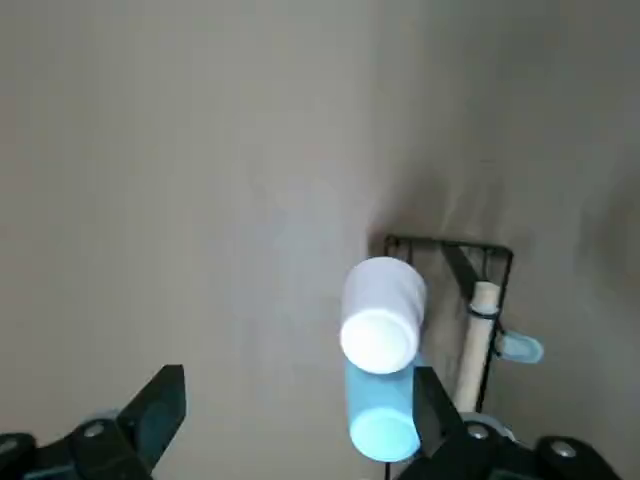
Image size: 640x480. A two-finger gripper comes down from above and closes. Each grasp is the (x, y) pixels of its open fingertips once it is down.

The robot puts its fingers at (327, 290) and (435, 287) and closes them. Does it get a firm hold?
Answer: No

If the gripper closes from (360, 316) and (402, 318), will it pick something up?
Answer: No

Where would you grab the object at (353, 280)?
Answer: [[329, 317], [435, 317]]

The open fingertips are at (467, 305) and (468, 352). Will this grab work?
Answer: No

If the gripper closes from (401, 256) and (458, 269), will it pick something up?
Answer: No

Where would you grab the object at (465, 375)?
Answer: [[442, 325], [494, 334]]

